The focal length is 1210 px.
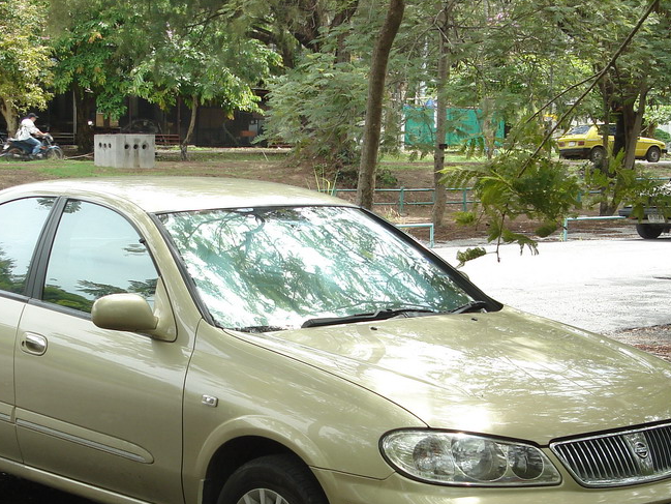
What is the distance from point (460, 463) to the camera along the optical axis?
392cm

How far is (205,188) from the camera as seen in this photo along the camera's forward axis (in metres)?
5.62

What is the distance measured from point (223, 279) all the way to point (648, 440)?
1.77 metres

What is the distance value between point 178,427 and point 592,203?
10.1 feet

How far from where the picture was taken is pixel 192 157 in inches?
1661

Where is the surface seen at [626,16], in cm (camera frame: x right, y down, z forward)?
(571, -463, 2435)

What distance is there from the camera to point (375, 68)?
30.8 ft

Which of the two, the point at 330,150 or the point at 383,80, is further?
the point at 330,150

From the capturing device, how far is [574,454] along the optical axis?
13.2 ft

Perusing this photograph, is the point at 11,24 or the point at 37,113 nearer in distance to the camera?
the point at 11,24

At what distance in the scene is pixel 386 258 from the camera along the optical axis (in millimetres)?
5511

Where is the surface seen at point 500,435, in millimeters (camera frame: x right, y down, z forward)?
(538, 596, 3948)

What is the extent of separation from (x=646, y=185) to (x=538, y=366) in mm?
2366

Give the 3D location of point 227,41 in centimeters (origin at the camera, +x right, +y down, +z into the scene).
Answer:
(-264, -514, 2990)

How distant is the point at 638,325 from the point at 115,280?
8.43 m

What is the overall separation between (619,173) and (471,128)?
19415 mm

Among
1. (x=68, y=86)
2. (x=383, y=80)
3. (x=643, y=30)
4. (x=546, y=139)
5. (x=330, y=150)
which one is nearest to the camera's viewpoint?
(x=546, y=139)

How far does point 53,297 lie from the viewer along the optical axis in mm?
5262

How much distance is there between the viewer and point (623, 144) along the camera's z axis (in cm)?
3043

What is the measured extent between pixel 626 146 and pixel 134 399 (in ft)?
86.7

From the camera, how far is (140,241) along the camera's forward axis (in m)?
5.08

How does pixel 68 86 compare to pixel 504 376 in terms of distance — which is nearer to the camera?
pixel 504 376

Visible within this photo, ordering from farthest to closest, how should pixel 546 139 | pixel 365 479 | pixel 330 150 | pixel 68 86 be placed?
1. pixel 68 86
2. pixel 330 150
3. pixel 546 139
4. pixel 365 479
